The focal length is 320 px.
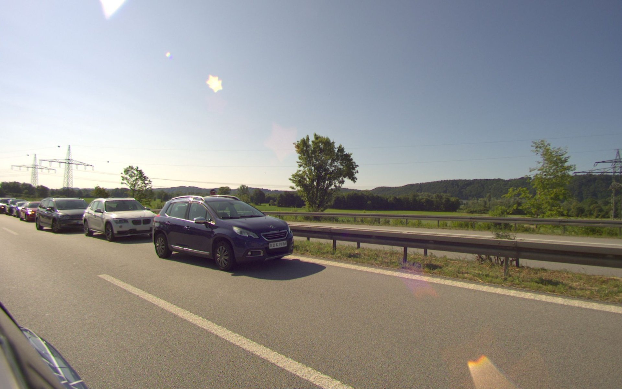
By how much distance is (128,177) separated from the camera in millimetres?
63836

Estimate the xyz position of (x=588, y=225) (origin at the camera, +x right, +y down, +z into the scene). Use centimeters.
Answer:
(1296, 142, 1482)

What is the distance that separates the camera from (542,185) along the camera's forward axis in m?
19.5

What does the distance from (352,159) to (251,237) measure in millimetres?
26316

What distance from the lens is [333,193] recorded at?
3178 cm

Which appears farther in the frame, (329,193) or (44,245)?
(329,193)

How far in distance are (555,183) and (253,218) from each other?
20.2 m

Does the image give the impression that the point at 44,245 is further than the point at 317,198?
No

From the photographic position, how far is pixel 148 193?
6675cm

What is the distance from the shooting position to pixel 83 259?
325 inches

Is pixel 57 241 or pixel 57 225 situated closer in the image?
pixel 57 241

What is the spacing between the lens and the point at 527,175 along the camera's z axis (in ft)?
66.9

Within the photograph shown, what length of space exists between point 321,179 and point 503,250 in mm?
26684

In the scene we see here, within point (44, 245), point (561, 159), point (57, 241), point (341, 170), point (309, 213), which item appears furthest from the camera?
point (341, 170)

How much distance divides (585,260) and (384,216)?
55.6 feet

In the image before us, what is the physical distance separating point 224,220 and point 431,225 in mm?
19368

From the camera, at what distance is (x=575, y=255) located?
4.99 meters

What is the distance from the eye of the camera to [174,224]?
7.63m

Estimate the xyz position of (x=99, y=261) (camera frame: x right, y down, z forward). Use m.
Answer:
(-5.13, 1.63, 8.01)

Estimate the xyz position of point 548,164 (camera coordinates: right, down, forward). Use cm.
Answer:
(1479, -170, 1970)

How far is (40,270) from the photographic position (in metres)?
6.97

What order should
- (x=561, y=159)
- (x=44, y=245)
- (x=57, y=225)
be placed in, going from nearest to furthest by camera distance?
(x=44, y=245) < (x=57, y=225) < (x=561, y=159)

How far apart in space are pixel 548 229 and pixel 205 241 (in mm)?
19722
